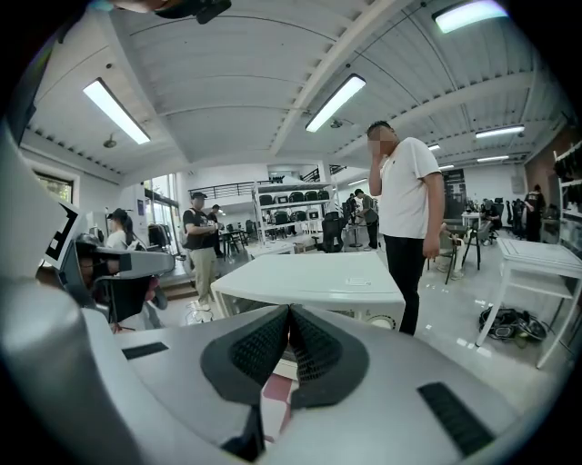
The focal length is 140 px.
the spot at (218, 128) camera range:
186 cm
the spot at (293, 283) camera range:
29 cm
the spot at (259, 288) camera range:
28 cm
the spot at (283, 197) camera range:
285 cm
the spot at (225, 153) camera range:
268 cm
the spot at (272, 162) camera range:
316 cm
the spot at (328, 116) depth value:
155 cm
